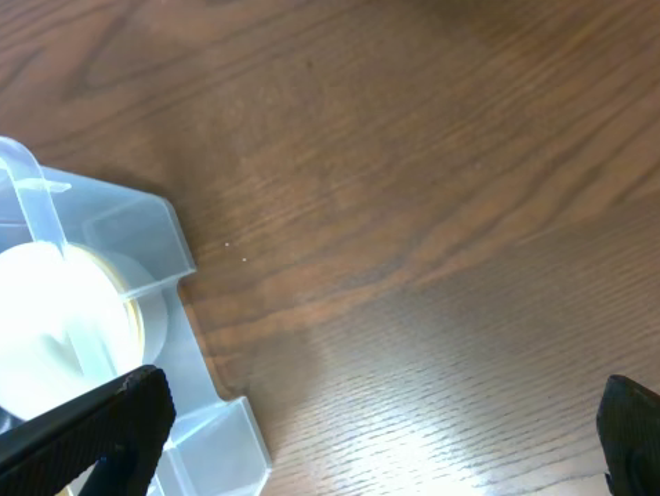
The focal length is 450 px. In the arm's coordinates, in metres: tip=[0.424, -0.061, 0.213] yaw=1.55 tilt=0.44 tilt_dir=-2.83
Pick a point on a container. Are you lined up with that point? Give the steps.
Container: at (10, 213)
Spot straight below the gripper: (428, 290)
Error right in the image ≈ -0.330 m
Error up in the image ≈ 0.056 m
Image right, in the arm's axes = (cos(yaw), sin(yaw)) = (cos(1.55), sin(1.55)) = (0.021, 1.000)
Image up, in the arm's axes = (-sin(yaw), cos(yaw)) = (-1.000, 0.021)
Move = error right · image right + error up · image up = -0.330 · (0.021, 1.000) + 0.056 · (-1.000, 0.021) = (-0.063, -0.329) m
Goal = tip + move = (0.424, -0.061) + (-0.063, -0.329) = (0.361, -0.390) m
Length of the move = √((-0.063)² + (-0.329)²) = 0.335 m
Lined up (within 0.02 m)? 0.335 ≥ 0.02, so no
